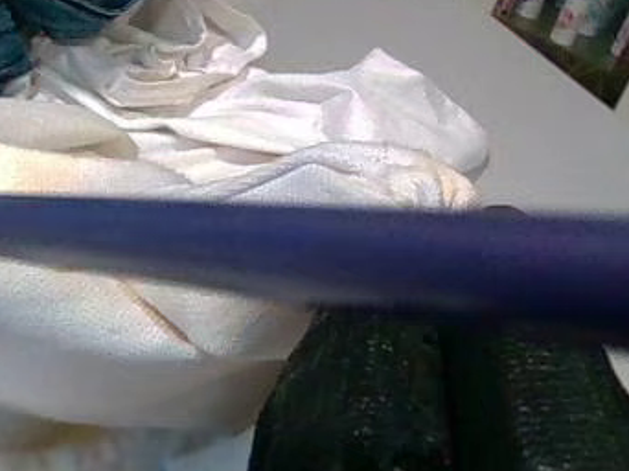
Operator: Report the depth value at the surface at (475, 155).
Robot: approx. 48 centimeters
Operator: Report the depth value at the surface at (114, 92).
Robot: approx. 40 centimeters
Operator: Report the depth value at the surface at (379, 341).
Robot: approx. 7 centimeters
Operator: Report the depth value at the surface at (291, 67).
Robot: approx. 54 centimeters
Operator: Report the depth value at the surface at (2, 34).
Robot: approx. 38 centimeters
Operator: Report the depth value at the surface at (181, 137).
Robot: approx. 39 centimeters
